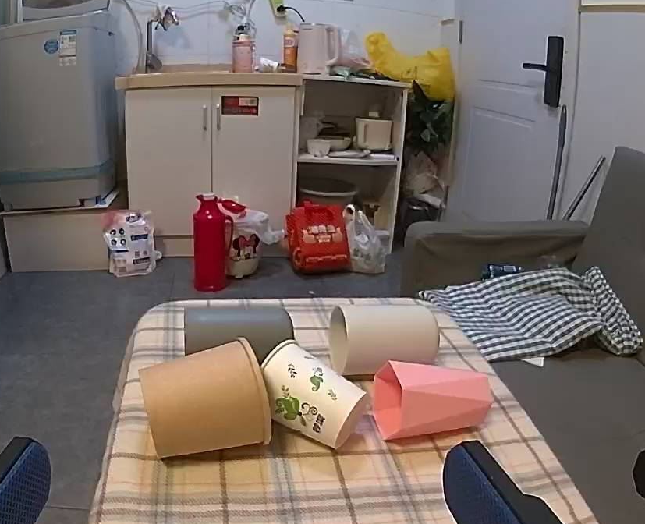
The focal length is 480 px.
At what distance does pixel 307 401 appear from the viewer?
1.207 feet

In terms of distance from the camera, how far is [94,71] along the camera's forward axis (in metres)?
1.633

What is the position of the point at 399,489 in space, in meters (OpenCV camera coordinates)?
(0.066, 0.177, 0.347)

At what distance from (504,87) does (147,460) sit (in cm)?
194.8

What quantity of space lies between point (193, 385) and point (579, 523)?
0.336m

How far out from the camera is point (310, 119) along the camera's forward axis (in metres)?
2.063

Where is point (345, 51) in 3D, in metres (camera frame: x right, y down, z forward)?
(0.128, -0.944, 2.020)

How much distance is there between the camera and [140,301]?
5.465 feet

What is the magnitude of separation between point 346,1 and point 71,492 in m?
2.332

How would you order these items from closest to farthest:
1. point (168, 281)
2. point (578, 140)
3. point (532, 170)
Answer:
point (578, 140) → point (532, 170) → point (168, 281)

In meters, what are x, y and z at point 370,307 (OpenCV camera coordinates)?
(0.049, 0.045, 0.480)

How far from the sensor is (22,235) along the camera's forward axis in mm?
1765

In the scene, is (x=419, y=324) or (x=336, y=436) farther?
(x=419, y=324)

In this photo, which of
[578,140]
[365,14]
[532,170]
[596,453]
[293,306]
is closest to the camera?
[293,306]

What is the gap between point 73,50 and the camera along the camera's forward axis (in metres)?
1.532

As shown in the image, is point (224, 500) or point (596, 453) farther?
point (596, 453)

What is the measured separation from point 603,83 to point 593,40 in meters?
0.154

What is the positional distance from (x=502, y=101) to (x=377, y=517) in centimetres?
189.0

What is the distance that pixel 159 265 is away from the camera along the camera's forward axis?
77.54 inches

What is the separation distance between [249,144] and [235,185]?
0.183m

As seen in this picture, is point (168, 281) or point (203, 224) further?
point (168, 281)

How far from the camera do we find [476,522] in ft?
0.296

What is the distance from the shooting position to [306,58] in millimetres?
1998
